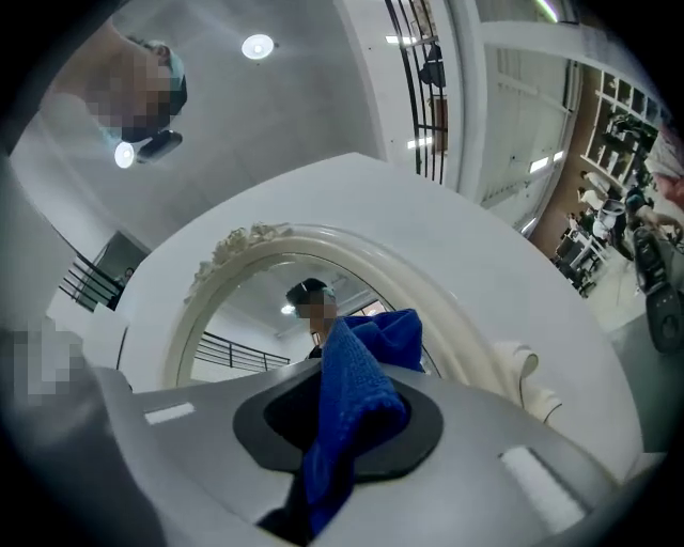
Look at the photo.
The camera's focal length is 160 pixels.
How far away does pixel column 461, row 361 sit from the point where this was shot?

About 107 mm

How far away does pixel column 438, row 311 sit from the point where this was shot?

About 135 mm

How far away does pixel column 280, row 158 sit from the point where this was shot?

About 2925 mm

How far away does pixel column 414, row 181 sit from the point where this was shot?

About 371 mm

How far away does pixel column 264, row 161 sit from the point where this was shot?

About 2839 mm

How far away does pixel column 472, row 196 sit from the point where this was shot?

About 1797 mm

